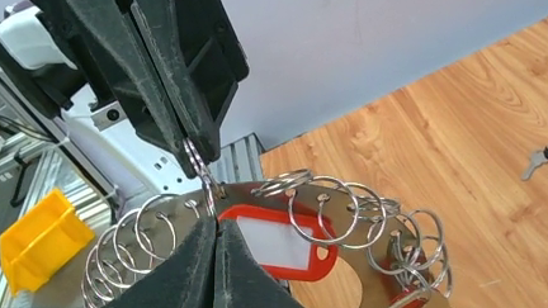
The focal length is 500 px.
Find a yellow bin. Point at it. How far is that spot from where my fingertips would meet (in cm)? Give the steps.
Where the fingertips would meet: at (217, 230), depth ≈ 14.9 cm
Yellow bin: at (48, 235), depth ≈ 86.0 cm
Forward = object depth − fingertip depth = 86.0 − 14.9 = 71.1 cm
Right of the fingertips ≈ -32.5 cm
Down from the fingertips ≈ 10.3 cm
Straight-line distance = √(forward² + right² + down²) = √(71.1² + (-32.5)² + 10.3²) = 78.9 cm
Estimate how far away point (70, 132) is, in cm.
86.7
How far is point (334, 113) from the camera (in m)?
0.902
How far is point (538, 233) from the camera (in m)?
0.523
